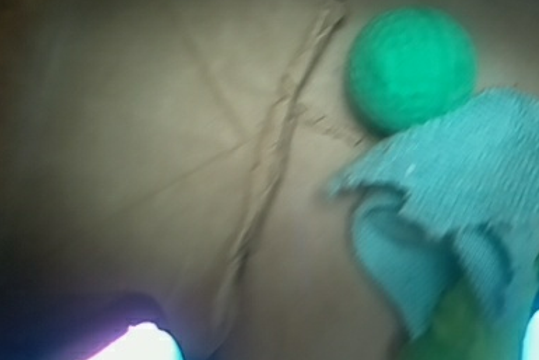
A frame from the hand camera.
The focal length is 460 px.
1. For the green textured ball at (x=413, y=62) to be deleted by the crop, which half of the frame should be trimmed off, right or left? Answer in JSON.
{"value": "right"}
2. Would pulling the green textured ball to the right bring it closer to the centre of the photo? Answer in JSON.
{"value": "no"}
